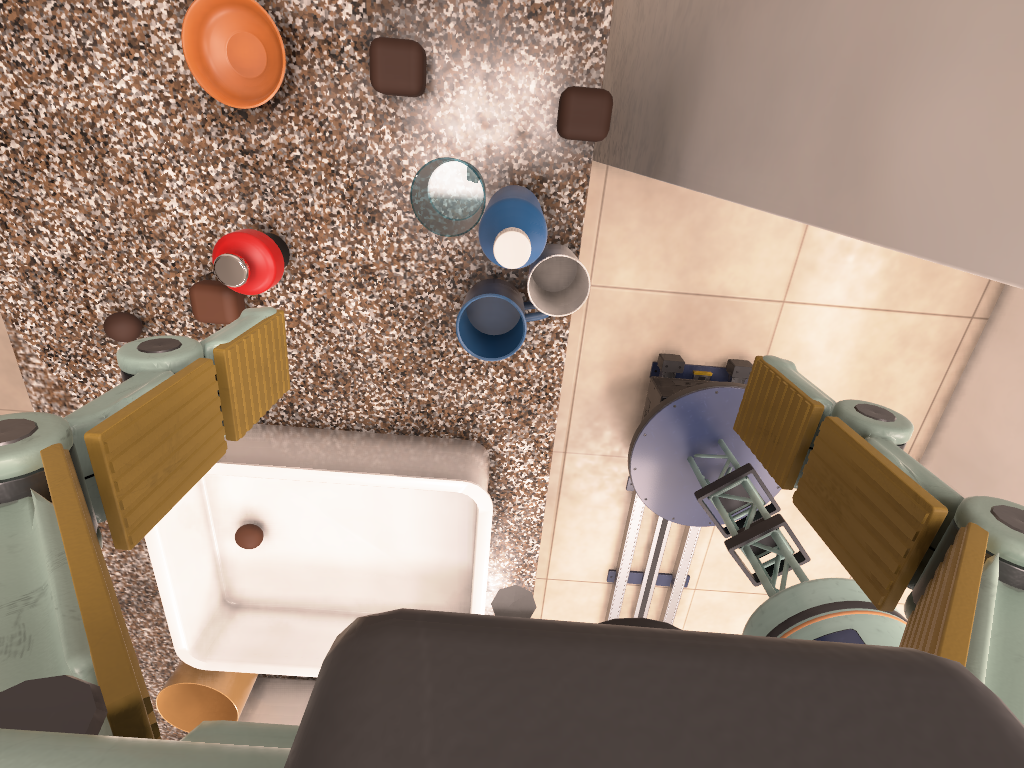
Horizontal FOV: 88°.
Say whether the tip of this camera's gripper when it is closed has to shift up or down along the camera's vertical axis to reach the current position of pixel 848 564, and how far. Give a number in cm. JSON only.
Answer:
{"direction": "down", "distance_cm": 5.4}

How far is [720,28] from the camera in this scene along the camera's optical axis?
0.56 metres

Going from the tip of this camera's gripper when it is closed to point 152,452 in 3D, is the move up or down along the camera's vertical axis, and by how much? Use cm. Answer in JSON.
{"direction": "down", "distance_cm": 2.2}

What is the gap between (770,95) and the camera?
440mm

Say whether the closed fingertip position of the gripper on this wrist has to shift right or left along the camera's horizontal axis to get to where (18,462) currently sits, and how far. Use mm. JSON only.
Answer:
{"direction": "left", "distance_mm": 98}

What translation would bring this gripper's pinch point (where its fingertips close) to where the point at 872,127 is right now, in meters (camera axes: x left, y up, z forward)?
(-0.208, 0.145, 0.105)

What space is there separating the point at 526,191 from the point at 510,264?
20.2 cm

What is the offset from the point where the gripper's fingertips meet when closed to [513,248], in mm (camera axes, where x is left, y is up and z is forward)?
(1, 115, 265)

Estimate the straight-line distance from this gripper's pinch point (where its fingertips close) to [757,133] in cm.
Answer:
39.1

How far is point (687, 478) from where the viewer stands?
160.1cm

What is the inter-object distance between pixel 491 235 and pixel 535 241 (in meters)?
0.04

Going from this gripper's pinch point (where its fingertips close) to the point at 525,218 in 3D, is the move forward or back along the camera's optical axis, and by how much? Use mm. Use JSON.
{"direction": "forward", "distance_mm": 306}

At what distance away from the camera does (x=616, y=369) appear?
1.74 metres

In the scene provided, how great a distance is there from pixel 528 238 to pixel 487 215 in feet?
0.26

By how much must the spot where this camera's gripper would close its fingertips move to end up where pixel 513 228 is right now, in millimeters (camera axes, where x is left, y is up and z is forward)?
(1, 135, 271)

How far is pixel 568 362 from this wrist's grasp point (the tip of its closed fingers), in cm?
153.3

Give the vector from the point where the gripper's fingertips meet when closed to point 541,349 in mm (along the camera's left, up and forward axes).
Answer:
(-41, 46, 572)

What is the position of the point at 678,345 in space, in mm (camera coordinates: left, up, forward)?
(-534, 124, 1698)

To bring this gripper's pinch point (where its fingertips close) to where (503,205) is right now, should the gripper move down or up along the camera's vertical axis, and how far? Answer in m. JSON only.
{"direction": "up", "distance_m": 0.171}

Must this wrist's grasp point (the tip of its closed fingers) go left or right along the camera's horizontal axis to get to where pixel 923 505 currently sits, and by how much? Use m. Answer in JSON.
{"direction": "right", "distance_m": 0.091}
